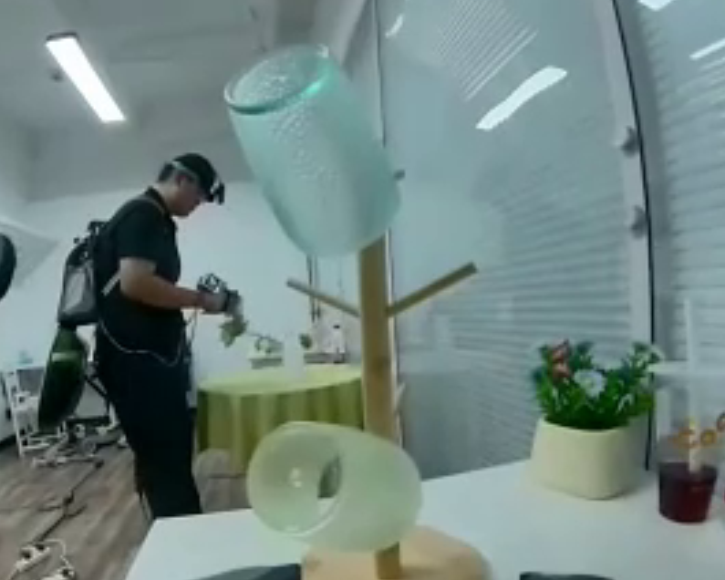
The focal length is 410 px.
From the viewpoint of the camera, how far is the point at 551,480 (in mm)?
422

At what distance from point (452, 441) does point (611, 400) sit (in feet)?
2.439

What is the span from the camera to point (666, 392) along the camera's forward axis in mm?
327

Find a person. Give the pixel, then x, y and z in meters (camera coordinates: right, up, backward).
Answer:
(146,351), at (-0.592, -0.152, -1.072)

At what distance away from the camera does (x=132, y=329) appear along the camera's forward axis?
41.99 inches

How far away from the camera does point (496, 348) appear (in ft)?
2.763

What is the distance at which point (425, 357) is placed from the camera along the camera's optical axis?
1249 millimetres

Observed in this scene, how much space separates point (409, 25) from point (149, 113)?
3.874 metres

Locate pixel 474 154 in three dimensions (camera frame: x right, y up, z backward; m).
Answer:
(0.246, 0.310, -0.913)

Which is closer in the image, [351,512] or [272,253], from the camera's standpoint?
[351,512]

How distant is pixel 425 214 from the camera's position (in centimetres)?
120.6

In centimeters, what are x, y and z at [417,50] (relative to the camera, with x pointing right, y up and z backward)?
(15.2, 73.5, -121.0)

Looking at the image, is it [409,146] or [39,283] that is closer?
[409,146]

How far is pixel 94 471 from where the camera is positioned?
259.0 centimetres

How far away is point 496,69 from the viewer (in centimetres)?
80.0

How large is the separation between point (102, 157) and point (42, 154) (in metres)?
0.721

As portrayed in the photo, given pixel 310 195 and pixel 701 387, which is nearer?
pixel 310 195

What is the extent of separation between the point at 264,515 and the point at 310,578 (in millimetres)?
159
